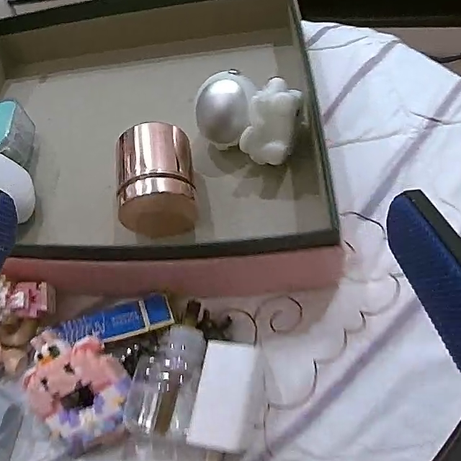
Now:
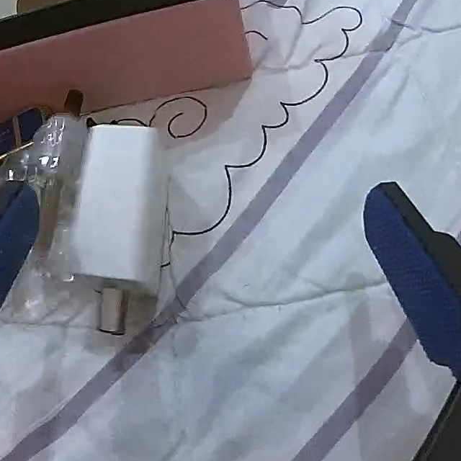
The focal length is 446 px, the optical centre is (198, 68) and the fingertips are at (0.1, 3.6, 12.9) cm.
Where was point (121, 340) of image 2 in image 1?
out of view
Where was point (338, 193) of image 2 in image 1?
[394, 386]
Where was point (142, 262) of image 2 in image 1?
[241, 439]
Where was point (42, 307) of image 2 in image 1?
[151, 454]
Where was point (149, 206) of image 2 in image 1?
[249, 404]
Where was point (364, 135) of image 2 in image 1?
[419, 344]
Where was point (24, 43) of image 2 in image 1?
[147, 261]
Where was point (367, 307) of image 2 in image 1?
out of view
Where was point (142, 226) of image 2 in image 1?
[243, 418]
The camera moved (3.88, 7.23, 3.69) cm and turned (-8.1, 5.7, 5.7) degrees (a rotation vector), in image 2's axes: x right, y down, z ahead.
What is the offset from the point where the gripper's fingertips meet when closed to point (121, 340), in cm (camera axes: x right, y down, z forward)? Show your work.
Same point in image 1: out of view, so can't triangulate
Depth by eye ≈ 12.6 cm
Right of the camera ≈ -2.6 cm
Down from the camera ≈ 9.0 cm
Offset = (right, down, depth) − fingertips = (-2.6, 9.0, 12.6) − (0.1, 3.6, 12.9) = (-2.7, 5.4, -0.3) cm
Between the fingers? no
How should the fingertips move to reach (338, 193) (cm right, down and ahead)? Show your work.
Same point in image 1: (394, 386)
Lens distortion: too large to triangulate
Depth by eye ≈ 14.3 cm
Right of the camera ≈ 4.8 cm
Down from the camera ≈ 4.3 cm
Offset = (right, down, depth) − fingertips = (4.8, 4.3, 14.3) − (0.1, 3.6, 12.9) = (4.7, 0.7, 1.4) cm
Between the fingers? maybe
